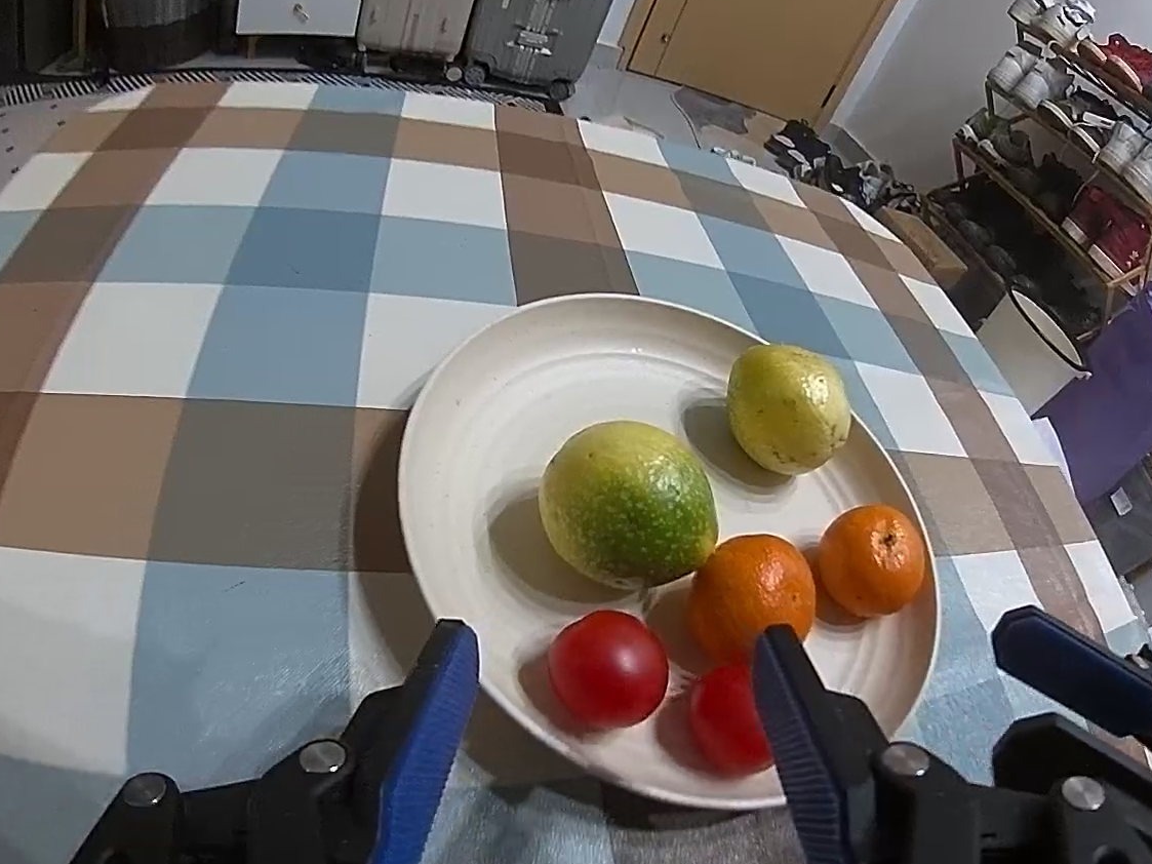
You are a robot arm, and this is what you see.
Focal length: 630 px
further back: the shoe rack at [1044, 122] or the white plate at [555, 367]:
shoe rack
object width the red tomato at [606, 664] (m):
0.030
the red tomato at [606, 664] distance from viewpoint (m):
0.152
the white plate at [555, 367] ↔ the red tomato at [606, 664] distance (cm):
12.3
